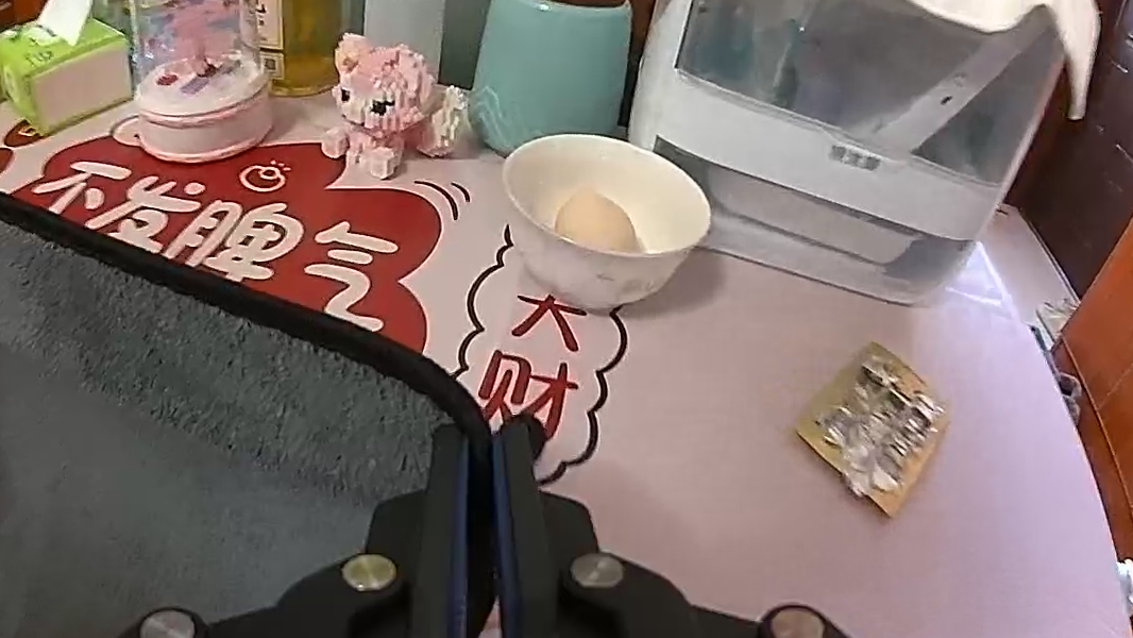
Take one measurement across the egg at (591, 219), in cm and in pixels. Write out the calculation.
Actual size: about 4.7 cm
Opposite edges: (561, 205), (639, 242)
Apparent size = sqrt((639 - 561)^2 + (242 - 205)^2) = 86 px
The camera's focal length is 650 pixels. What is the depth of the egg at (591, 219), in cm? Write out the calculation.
Distance from the camera = focal length * actual size / apparent size = 650 * 4.7 / 86 = 35.5 cm
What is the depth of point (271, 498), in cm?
15.4
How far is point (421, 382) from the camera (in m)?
0.140
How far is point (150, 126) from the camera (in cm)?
42.3
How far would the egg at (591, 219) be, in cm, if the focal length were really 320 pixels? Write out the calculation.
Distance from the camera = focal length * actual size / apparent size = 320 * 4.7 / 86 = 17.5 cm
